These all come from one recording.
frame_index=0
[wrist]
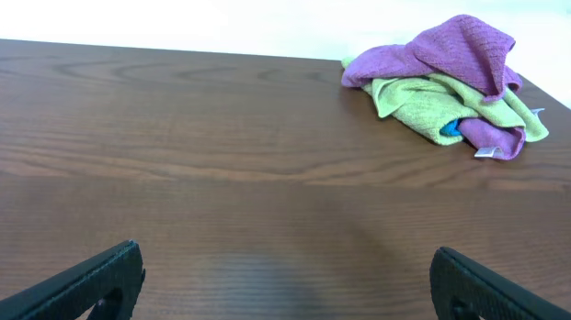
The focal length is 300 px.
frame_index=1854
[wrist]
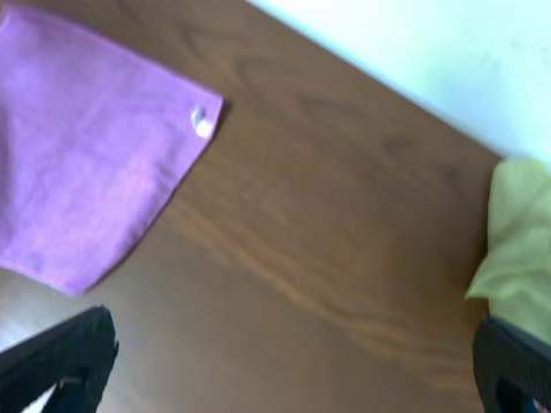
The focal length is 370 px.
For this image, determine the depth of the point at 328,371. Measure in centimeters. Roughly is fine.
I'd say 42 centimeters.

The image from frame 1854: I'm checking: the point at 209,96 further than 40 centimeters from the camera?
yep

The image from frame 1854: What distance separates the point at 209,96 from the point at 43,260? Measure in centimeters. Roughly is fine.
roughly 27 centimeters

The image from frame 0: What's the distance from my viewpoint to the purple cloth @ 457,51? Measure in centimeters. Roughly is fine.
38 centimeters, roughly.

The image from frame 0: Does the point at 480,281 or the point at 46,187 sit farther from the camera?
The point at 46,187.

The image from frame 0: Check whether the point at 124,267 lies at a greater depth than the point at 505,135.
nope

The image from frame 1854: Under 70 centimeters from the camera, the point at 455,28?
yep

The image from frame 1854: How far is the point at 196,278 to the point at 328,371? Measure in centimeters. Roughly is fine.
approx 18 centimeters

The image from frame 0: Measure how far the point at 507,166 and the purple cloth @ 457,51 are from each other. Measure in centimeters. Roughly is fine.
approx 16 centimeters

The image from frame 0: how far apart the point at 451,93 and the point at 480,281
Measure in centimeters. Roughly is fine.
Straight line: 40 centimeters.

